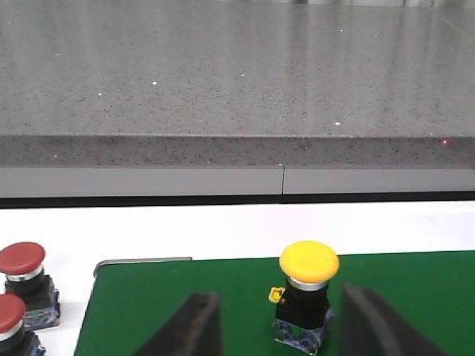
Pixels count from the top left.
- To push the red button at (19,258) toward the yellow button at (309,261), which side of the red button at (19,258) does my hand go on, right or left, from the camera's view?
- Left
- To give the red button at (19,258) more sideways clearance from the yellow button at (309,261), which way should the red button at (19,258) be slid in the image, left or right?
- Left
